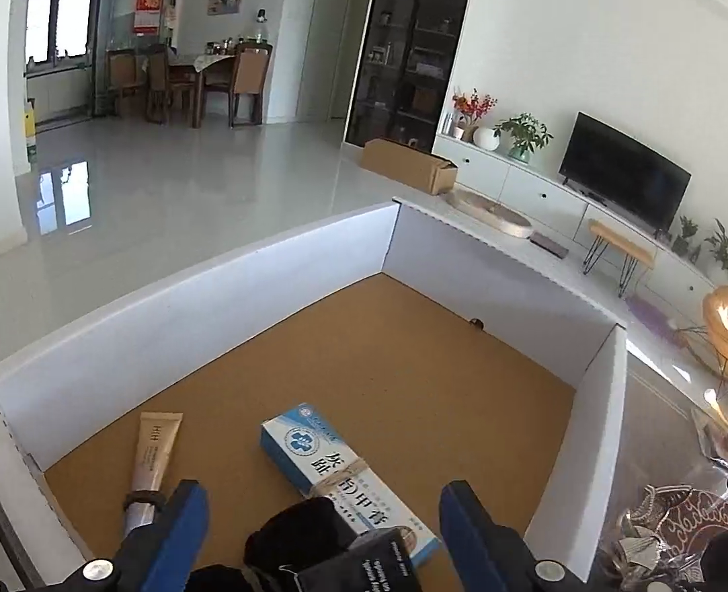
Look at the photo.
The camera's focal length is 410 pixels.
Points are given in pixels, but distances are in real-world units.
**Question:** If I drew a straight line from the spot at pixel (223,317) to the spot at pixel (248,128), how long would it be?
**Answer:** They're about 4.10m apart.

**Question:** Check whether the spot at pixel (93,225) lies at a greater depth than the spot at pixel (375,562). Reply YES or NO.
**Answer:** YES

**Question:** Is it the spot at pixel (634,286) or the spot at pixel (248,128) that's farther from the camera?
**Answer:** The spot at pixel (248,128) is farther.

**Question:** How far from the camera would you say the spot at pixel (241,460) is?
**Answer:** 0.26m, roughly.

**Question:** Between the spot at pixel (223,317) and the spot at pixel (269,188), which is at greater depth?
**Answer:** The spot at pixel (269,188) is the farther one.

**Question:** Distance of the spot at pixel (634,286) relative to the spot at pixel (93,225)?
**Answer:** I get 3.28m.

